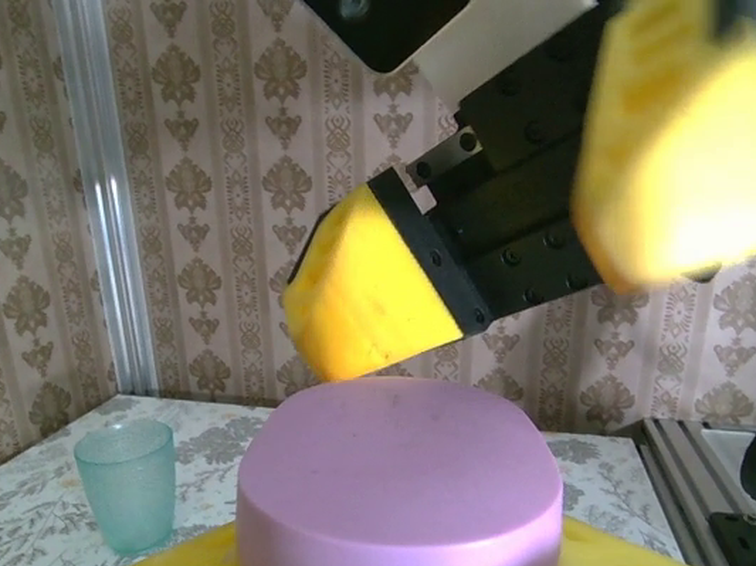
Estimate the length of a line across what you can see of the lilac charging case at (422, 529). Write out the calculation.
Actual size ≈ 3.5 cm
Edge pixels: (237, 529), (560, 529)
Size in the image = 560 - 237 = 323 px
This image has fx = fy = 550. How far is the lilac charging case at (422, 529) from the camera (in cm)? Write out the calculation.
Distance from the camera = focal length * actual size / size in the image = 550 * 3.5 / 323 = 6.0 cm
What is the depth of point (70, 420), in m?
0.735
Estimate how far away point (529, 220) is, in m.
0.169
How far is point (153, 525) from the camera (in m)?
0.473
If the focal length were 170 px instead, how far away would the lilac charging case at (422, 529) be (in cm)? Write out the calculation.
Distance from the camera = focal length * actual size / size in the image = 170 * 3.5 / 323 = 1.8 cm
